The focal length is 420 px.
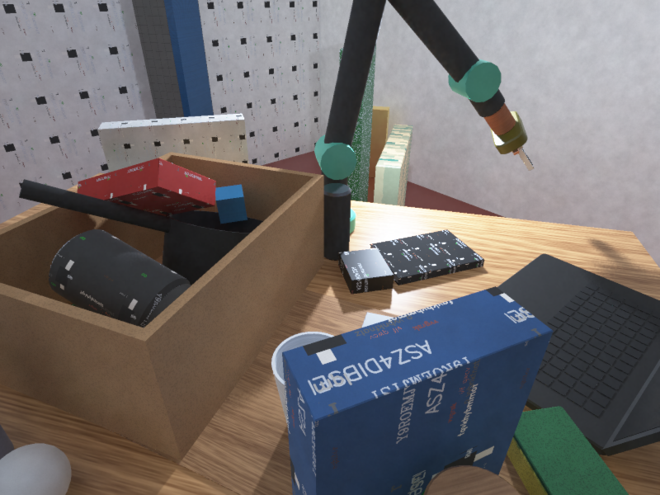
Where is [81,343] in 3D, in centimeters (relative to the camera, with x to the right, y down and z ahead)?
(-23.4, 9.0, 39.3)

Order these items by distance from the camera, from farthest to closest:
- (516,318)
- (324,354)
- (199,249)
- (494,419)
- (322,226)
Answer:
(322,226) → (199,249) → (494,419) → (516,318) → (324,354)

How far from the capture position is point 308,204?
63.0 centimetres

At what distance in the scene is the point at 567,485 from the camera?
0.382m

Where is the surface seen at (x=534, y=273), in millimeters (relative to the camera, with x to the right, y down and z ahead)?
(348, 44, 713)

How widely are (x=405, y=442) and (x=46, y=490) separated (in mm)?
320

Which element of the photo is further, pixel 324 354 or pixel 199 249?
pixel 199 249

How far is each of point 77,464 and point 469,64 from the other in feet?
2.629

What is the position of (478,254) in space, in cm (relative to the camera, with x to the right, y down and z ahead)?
(27.0, 1.3, 76.2)

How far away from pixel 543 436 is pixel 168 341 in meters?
0.380

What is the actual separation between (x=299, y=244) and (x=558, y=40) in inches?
96.86

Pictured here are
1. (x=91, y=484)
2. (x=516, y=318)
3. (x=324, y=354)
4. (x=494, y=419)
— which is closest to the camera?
(x=324, y=354)

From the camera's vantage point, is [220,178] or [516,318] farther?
[220,178]

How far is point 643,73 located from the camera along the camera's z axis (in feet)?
6.947

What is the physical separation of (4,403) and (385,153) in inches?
54.29

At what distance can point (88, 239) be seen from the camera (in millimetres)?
474

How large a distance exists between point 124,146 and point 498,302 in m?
0.738

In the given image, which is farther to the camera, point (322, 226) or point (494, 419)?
point (322, 226)

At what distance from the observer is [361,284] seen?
677mm

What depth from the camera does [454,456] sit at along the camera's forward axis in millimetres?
349

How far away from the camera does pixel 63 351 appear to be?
41.4 centimetres

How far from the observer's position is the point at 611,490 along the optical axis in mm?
378

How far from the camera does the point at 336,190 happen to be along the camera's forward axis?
70.8cm
